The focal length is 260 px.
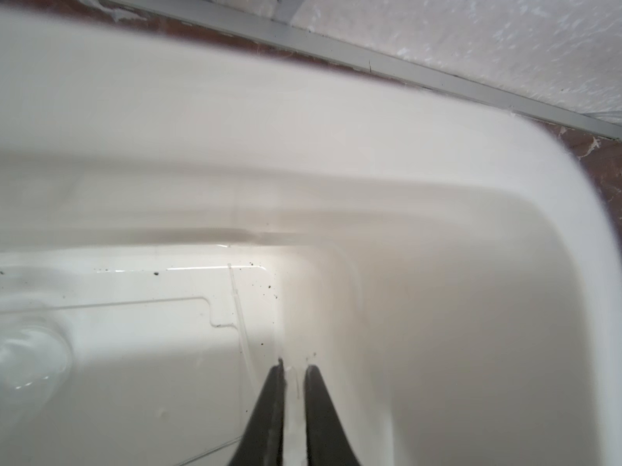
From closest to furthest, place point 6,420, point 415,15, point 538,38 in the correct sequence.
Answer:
point 6,420
point 415,15
point 538,38

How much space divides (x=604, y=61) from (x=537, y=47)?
3.72 inches

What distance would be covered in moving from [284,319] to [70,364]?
0.445ft

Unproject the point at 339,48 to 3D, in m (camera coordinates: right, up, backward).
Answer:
(0.026, 0.166, -0.253)

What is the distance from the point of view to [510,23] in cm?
25.7

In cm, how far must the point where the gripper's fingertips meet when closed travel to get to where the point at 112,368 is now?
13.8

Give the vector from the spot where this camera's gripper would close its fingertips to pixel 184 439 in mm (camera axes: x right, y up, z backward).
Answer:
(-78, -79, -76)

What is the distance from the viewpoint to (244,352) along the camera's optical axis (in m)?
0.188

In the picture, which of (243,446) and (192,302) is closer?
(243,446)

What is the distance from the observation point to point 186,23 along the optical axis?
19.9 centimetres

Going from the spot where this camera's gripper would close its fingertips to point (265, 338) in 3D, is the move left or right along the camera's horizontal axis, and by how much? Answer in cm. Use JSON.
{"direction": "left", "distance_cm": 2.7}

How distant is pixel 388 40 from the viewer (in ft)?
0.878

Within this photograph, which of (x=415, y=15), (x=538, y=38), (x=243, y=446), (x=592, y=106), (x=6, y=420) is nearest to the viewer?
(x=243, y=446)

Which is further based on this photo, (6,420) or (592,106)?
(592,106)

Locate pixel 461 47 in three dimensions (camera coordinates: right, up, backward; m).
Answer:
(0.154, 0.180, -0.281)

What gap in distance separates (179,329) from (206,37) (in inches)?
8.25

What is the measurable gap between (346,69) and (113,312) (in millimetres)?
266

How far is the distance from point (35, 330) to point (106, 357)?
0.135 ft

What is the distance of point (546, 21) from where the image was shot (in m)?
0.257

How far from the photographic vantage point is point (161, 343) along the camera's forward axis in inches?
6.64

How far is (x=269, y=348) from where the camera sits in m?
0.194

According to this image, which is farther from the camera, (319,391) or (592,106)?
(592,106)

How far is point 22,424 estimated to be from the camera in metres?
0.140

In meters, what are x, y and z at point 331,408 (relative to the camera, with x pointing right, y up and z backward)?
(0.005, -0.045, -0.073)

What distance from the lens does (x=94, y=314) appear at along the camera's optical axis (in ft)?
0.512

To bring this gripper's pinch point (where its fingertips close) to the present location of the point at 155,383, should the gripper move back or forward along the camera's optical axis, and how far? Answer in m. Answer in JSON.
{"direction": "forward", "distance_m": 0.072}

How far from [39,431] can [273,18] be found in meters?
0.327
